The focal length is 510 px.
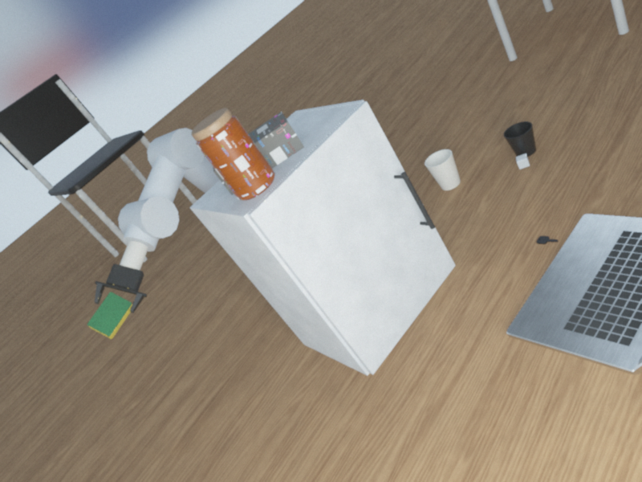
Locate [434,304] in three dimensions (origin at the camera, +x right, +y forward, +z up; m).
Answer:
(0.260, 1.159, -0.146)

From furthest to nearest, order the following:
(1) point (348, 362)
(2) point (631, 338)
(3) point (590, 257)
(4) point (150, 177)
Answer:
(4) point (150, 177), (1) point (348, 362), (3) point (590, 257), (2) point (631, 338)

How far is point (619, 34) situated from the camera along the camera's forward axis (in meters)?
1.64

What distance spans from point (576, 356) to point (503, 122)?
94.2 centimetres

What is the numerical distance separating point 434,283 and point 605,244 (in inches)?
14.13

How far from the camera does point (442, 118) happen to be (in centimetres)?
185.9

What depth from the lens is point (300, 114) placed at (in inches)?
45.82

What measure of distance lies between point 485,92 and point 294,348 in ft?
3.85

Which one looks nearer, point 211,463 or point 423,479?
point 423,479

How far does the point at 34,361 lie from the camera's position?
7.154 feet

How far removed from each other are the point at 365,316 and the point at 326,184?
0.29 meters

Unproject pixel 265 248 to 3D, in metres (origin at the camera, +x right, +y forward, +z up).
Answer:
(-0.103, 0.933, -0.014)

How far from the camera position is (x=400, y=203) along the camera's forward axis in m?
1.08

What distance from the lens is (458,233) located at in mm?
1307

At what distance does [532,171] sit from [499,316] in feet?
1.62

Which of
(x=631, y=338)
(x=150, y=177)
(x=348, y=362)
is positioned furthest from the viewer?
(x=150, y=177)

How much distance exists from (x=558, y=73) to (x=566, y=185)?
0.62 m

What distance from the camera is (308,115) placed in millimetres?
1127

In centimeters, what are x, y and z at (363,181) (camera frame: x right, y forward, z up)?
(8.6, 101.5, 12.0)

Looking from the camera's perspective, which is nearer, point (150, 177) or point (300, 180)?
point (300, 180)

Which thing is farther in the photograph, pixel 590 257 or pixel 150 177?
pixel 150 177

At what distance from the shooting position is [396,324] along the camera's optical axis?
1120mm

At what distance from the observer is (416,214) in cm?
111.7
